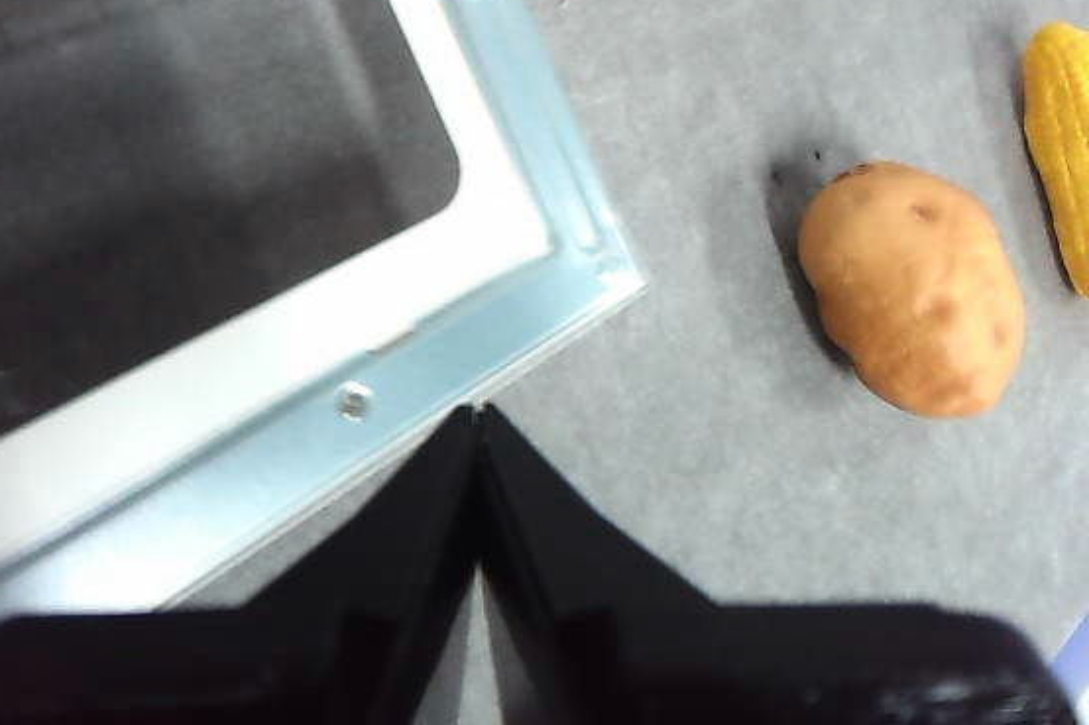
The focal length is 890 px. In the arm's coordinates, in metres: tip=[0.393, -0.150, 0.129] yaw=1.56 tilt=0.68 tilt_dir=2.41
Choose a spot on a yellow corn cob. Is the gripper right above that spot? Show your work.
Yellow corn cob: pixel (1060, 144)
Going straight down, the gripper lands at: (319, 440)
Error right in the image ≈ 0.350 m
Error up in the image ≈ 0.114 m
Image right, in the arm's axes = (cos(yaw), sin(yaw)) = (cos(1.56), sin(1.56)) = (0.011, 1.000)
Image up, in the arm's axes = (-sin(yaw), cos(yaw)) = (-1.000, 0.011)
Move = error right × image right + error up × image up = 0.350 × (0.011, 1.000) + 0.114 × (-1.000, 0.011) = (-0.110, 0.351) m
Goal = tip + move = (0.393, -0.150) + (-0.110, 0.351) = (0.283, 0.201) m
Distance to move = √((-0.110)² + 0.351²) = 0.368 m
Lined up (within 0.02 m)? 0.368 ≥ 0.02, so no
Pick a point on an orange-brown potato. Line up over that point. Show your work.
Orange-brown potato: pixel (913, 289)
Going straight down, the gripper lands at: (319, 440)
Error right in the image ≈ 0.200 m
Error up in the image ≈ 0.040 m
Image right, in the arm's axes = (cos(yaw), sin(yaw)) = (cos(1.56), sin(1.56)) = (0.011, 1.000)
Image up, in the arm's axes = (-sin(yaw), cos(yaw)) = (-1.000, 0.011)
Move = error right × image right + error up × image up = 0.200 × (0.011, 1.000) + 0.040 × (-1.000, 0.011) = (-0.038, 0.200) m
Goal = tip + move = (0.393, -0.150) + (-0.038, 0.200) = (0.355, 0.050) m
Distance to move = √((-0.038)² + 0.200²) = 0.204 m
Lined up already (within 0.02 m)? 0.204 ≥ 0.02, so no
